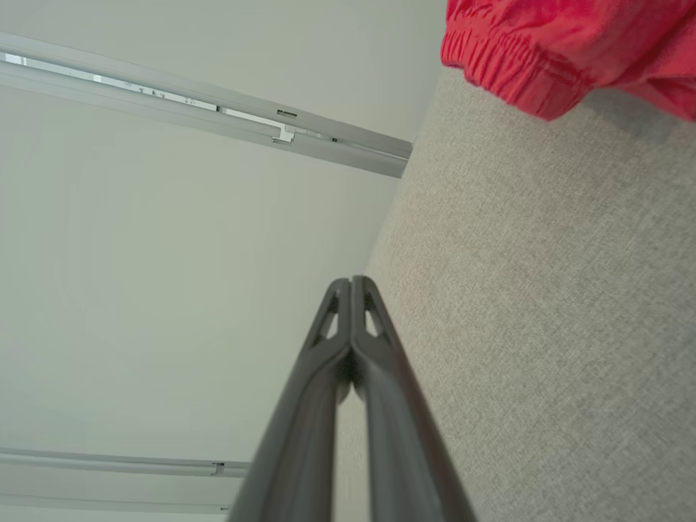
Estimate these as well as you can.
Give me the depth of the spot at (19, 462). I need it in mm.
Around 889 millimetres

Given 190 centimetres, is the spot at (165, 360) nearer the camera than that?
Yes

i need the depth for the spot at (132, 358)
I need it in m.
Around 0.773 metres

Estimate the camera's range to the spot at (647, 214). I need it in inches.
Around 5.6 inches

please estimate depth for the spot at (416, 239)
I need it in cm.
Around 32.5 centimetres

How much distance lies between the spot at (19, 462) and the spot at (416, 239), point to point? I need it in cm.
Around 117.2 centimetres

